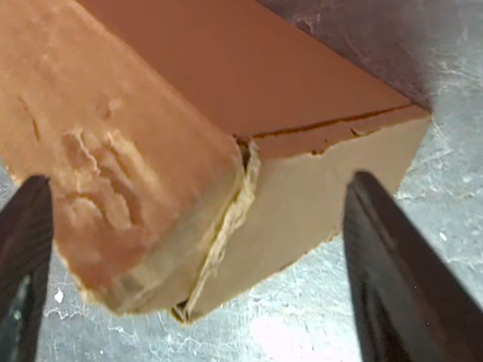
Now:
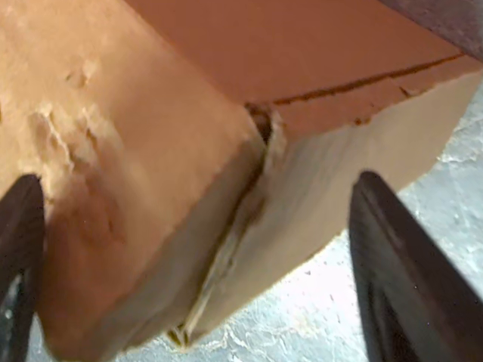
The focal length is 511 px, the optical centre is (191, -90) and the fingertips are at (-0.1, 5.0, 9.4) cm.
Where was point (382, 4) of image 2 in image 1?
[347, 61]
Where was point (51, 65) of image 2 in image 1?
[82, 100]
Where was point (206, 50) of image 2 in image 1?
[204, 95]
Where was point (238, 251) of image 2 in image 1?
[227, 247]
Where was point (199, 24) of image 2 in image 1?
[200, 78]
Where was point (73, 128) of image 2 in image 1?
[100, 146]
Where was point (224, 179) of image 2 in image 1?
[218, 185]
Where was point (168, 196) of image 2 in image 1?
[175, 194]
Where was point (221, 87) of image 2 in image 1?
[215, 122]
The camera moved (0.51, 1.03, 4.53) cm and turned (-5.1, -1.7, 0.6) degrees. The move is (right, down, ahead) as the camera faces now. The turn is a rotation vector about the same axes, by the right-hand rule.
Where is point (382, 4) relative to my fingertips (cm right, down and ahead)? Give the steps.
Match in image 1: (347, 61)
Lens distortion: small
With the camera's turn undone = (347, 61) rotated by (5.1, 1.7, -0.6) degrees = (361, 12)
Parallax in x = 361 - 382 = -21 px
Pixels from centre = 361 - 191 = 170 px
Depth = (focal length * move right - pixels from centre * move ahead) / parallax = (511 * 0.51 - 170 * 4.53) / (-21) = (260.61 - 770.1) / (-21) = -509.49 / (-21) = 24.3 cm
Right of the camera ≈ 9.1 cm
Down from the camera ≈ 4.2 cm
From the fingertips = (right, down, depth) - fingertips = (9.1, 4.2, 24.3) - (-0.1, 5.0, 9.4) = (9.2, -0.8, 14.9) cm
Is that point where the fingertips would close? no
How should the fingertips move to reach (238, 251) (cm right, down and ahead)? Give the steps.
Match in image 1: (227, 247)
Lens distortion: small, but non-square pixels can throw off triangulation
Depth ≈ 9.7 cm
Right of the camera ≈ 0.9 cm
Down from the camera ≈ 6.1 cm
From the fingertips = (right, down, depth) - fingertips = (0.9, 6.1, 9.7) - (-0.1, 5.0, 9.4) = (1.0, 1.1, 0.3) cm
Is that point where the fingertips would close? maybe
